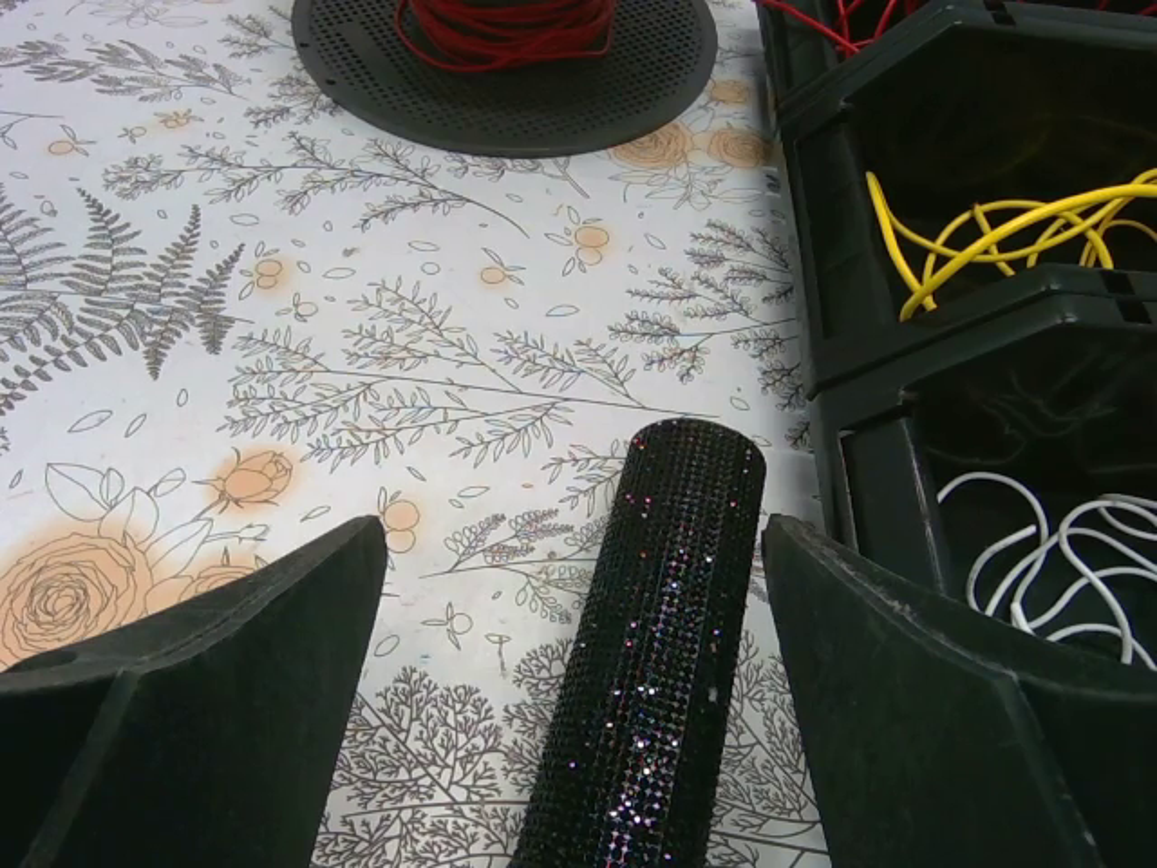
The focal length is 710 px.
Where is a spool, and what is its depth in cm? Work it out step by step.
Position in the image: (568, 107)
Opposite edges: (315, 78), (707, 78)
Size in pixels = 707 - 315 = 392 px
Real size ≈ 17.4 cm
Distance from the camera = focal length × real size / size in pixels = 710 × 17.4 / 392 = 31.5 cm
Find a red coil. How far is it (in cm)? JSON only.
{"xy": [476, 37], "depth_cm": 30.6}
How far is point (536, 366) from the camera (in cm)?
23.7
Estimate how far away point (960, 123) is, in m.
0.249
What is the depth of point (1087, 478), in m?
0.210
